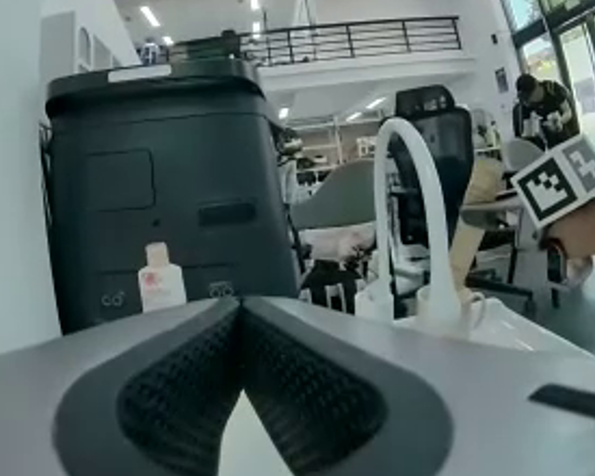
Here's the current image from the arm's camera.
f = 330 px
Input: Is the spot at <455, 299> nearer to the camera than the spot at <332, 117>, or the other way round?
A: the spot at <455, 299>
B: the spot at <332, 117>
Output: A
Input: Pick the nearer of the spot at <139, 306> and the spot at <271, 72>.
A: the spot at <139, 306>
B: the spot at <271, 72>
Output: A
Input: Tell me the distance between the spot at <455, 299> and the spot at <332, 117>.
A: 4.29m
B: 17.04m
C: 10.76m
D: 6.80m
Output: D
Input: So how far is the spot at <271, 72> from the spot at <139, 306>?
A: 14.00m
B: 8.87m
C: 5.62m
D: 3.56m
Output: C
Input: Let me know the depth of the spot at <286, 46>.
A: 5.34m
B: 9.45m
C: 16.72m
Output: A
